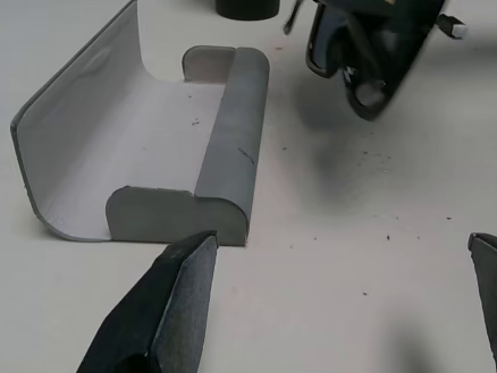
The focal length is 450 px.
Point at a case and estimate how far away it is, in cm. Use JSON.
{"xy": [166, 167], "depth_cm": 22.3}
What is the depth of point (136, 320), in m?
0.08
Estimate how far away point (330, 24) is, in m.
0.22
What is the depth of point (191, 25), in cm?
38.5
